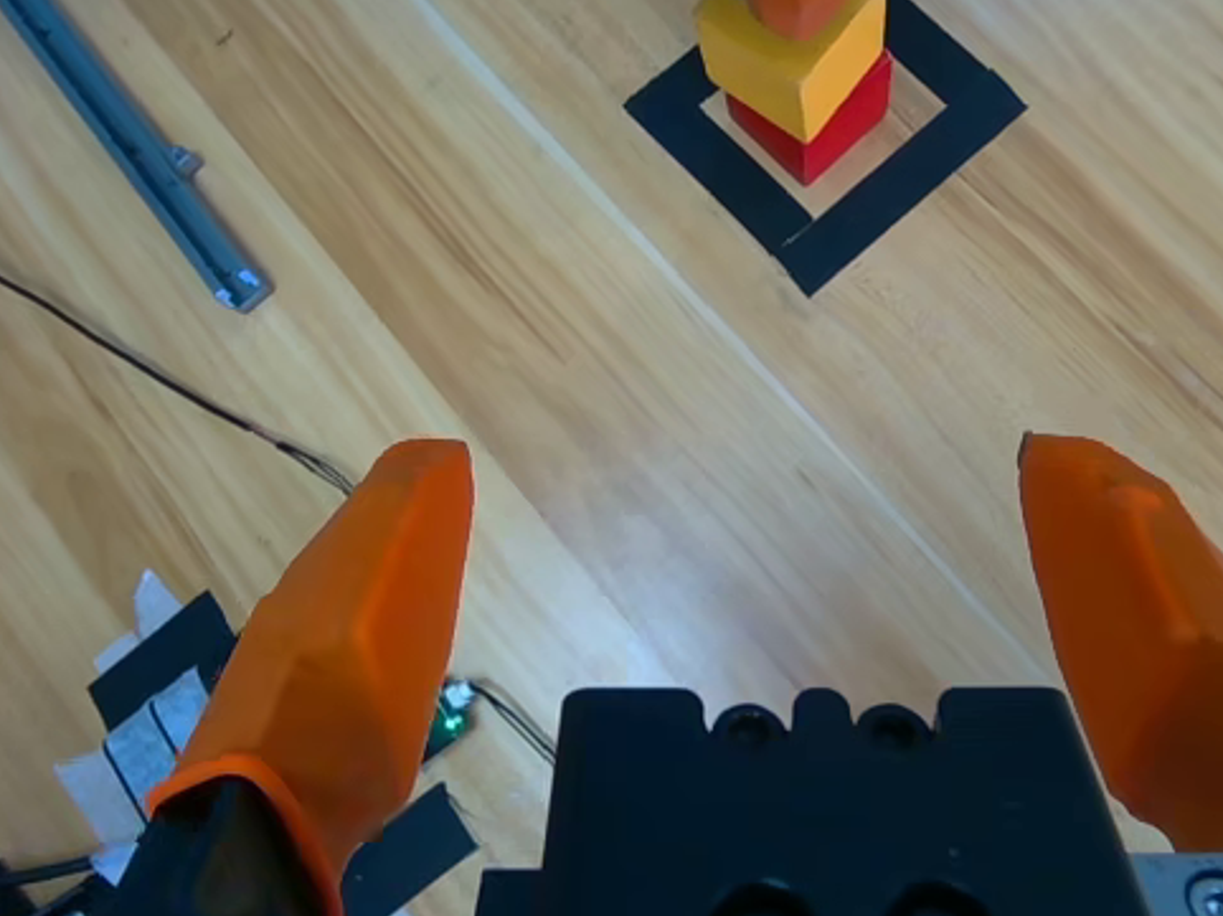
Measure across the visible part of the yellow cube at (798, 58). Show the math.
True size ≈ 5.3 cm
Edge pixels: (707, 69), (881, 50)
Size in the image = √((881 - 707)² + (69 - 50)²) = 175 px
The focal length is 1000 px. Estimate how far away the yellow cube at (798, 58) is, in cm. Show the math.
Depth = focal length × true size / size in the image = 1000 × 5.3 / 175 = 30.3 cm
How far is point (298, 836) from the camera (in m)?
0.091
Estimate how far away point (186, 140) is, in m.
0.387
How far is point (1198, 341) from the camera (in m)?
0.326
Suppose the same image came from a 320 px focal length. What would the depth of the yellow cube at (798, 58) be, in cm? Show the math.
Depth = focal length × true size / size in the image = 320 × 5.3 / 175 = 9.7 cm
